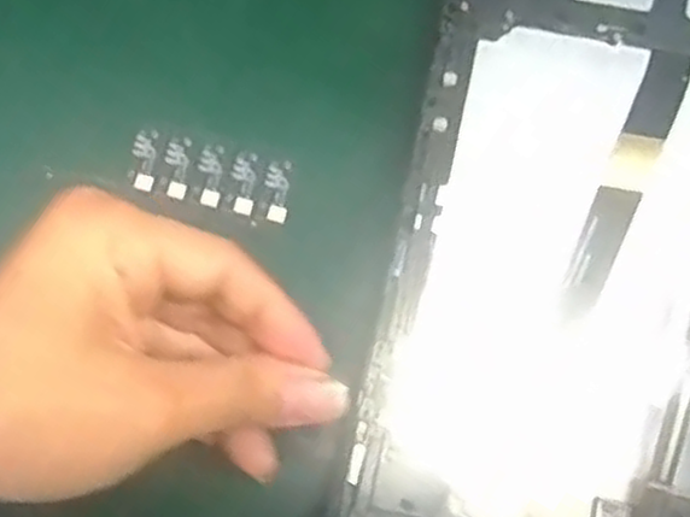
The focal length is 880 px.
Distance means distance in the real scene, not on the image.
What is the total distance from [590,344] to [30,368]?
0.167 m

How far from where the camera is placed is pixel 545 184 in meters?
0.288

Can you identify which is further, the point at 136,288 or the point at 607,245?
the point at 607,245

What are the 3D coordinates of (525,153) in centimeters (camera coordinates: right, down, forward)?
(5.7, -3.3, 29.0)

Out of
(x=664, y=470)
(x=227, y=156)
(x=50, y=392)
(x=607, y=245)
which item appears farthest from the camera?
(x=227, y=156)

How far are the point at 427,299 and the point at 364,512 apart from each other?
0.069 metres

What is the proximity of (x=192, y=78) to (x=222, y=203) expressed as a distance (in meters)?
0.050

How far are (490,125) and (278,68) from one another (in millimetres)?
79

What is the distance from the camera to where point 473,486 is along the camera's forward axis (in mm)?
262

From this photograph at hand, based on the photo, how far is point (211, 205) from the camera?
12.12 inches

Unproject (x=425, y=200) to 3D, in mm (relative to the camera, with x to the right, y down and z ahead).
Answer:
(25, -18, 284)

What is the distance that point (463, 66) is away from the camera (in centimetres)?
29.2

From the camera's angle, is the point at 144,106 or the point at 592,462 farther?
the point at 144,106

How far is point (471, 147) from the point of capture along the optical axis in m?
0.289

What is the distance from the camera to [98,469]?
0.208 metres

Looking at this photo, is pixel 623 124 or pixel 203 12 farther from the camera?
pixel 203 12

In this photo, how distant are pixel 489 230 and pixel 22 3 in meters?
0.191

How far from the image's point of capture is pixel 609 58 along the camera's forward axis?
11.69 inches

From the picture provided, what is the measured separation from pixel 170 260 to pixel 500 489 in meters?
0.121

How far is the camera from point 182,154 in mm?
310

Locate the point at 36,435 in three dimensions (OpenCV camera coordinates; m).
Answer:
(-0.073, 0.042, 0.200)

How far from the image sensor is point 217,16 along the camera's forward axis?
327mm

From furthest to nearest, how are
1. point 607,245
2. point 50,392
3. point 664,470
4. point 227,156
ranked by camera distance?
point 227,156, point 607,245, point 664,470, point 50,392
